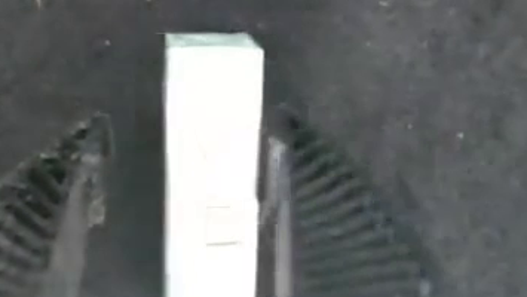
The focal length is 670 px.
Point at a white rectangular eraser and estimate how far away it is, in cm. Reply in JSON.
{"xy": [214, 69], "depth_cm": 11.7}
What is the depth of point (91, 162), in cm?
11.7
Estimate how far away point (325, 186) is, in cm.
10.6
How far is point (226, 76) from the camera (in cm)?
11.7
